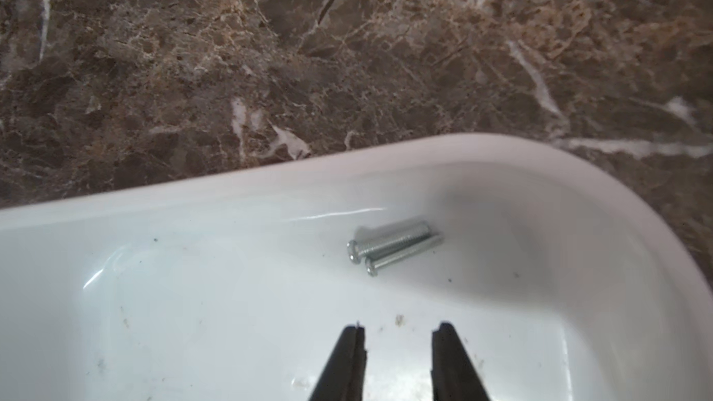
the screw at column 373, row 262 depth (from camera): 144mm.
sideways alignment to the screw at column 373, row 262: Left 9mm.
